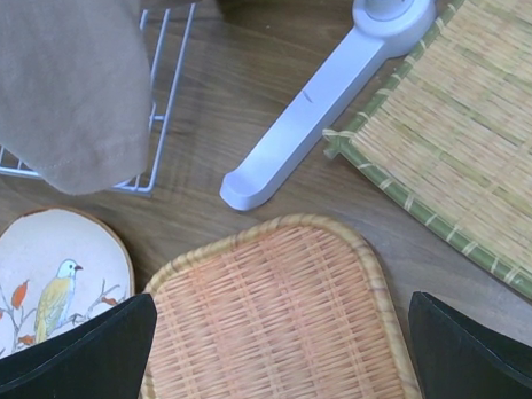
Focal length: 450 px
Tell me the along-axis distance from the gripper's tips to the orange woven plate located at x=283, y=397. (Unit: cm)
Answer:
I'd say 4.1 centimeters.
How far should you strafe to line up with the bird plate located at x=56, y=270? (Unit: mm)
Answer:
Should be 212 millimeters to the left.
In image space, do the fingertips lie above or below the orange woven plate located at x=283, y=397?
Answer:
In the image, the fingertips are above the orange woven plate located at x=283, y=397.
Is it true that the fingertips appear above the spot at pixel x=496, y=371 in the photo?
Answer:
Yes.
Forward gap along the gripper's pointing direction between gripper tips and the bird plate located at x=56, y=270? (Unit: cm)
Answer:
Something like 16.5 centimeters.
